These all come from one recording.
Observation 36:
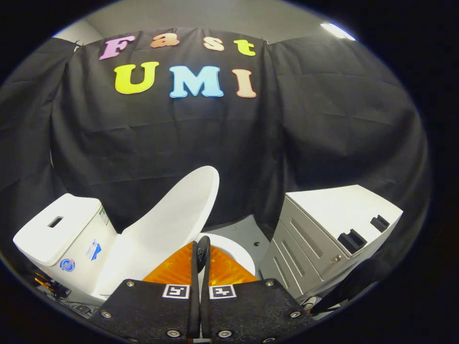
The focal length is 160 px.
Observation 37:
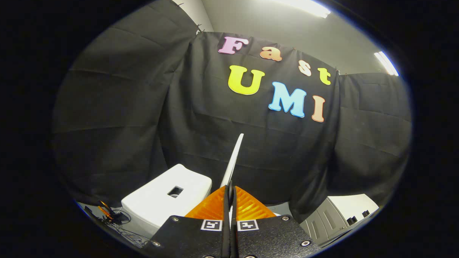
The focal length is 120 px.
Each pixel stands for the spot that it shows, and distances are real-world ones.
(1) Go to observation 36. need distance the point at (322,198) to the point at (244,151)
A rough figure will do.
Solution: 79 cm
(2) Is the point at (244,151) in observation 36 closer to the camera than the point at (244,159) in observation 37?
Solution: nope
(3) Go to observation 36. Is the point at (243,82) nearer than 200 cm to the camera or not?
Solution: yep
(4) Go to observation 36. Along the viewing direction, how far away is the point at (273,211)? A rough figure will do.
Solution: 137 cm
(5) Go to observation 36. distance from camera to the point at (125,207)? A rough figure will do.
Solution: 89 cm
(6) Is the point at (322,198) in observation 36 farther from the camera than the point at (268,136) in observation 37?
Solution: nope
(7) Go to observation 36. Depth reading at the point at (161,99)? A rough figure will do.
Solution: 86 cm
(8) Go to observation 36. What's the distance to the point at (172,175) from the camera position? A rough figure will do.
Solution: 97 cm
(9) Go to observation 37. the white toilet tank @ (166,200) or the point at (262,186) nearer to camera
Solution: the white toilet tank @ (166,200)
